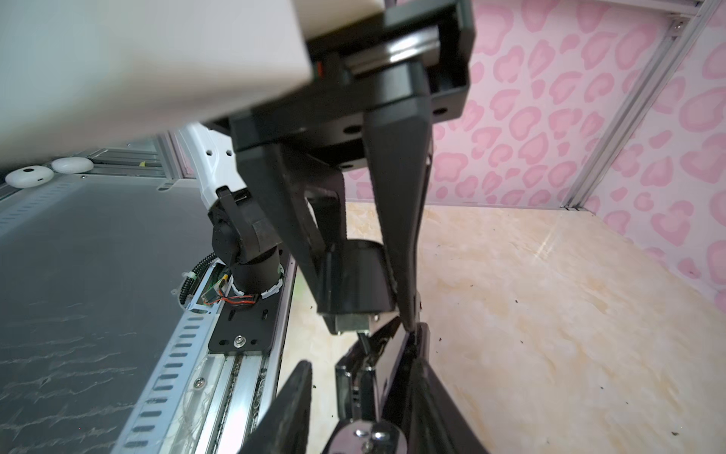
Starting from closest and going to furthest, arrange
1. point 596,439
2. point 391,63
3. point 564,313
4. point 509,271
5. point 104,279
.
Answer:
point 391,63 < point 596,439 < point 104,279 < point 564,313 < point 509,271

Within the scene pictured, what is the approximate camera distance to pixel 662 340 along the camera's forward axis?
36.6 cm

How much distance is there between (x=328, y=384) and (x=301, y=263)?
23.5 cm

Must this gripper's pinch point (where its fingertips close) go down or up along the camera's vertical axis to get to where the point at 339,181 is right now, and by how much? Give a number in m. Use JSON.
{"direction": "up", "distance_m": 0.072}

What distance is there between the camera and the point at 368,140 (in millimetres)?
80

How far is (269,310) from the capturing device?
0.335m

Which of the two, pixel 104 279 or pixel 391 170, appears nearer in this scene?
pixel 391 170

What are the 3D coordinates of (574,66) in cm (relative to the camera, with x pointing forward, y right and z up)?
(53.5, 45.1, 32.0)

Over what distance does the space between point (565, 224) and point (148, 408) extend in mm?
777

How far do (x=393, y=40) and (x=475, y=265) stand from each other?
43.6 cm

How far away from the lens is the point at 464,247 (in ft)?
1.595

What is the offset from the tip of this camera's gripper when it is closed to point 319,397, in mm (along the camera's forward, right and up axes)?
(176, -43, -119)

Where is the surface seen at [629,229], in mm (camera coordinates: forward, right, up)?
(589, 623, -3)

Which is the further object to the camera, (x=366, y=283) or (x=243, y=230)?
(x=243, y=230)

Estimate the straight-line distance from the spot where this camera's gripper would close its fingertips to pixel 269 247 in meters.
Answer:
0.229

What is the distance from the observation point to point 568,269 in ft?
1.525

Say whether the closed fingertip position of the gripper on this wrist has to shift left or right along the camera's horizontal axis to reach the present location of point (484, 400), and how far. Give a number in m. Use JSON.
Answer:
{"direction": "right", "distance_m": 0.138}

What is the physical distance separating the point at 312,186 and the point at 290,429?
7.6 centimetres

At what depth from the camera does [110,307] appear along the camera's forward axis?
0.323 m

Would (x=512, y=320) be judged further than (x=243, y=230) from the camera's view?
Yes

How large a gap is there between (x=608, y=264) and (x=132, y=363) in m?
0.762

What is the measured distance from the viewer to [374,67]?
81 millimetres

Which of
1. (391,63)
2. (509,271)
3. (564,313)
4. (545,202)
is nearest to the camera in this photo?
(391,63)

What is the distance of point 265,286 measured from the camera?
34.2 centimetres

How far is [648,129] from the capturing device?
22.09 inches

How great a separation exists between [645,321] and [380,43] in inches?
22.15

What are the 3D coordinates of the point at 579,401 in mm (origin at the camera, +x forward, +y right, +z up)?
(291, 251, -186)
